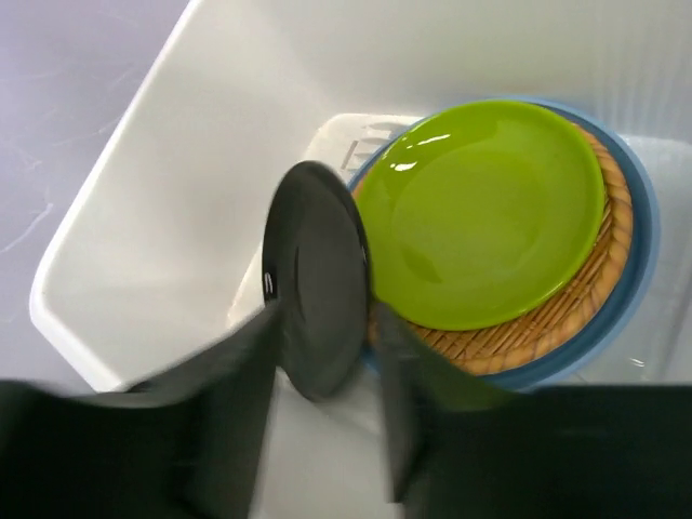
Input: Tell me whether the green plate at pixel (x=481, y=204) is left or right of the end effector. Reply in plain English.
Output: I'm going with right.
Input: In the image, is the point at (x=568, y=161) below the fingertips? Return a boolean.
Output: False.
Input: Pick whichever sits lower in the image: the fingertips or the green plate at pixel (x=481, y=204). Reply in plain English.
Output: In the image, the fingertips appear lower than the green plate at pixel (x=481, y=204).
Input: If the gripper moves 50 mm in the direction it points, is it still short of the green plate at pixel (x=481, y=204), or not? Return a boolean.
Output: true
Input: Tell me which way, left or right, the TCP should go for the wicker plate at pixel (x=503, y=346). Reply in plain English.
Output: right
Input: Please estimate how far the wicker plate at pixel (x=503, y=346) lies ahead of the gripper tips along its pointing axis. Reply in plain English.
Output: Estimated 22 mm.
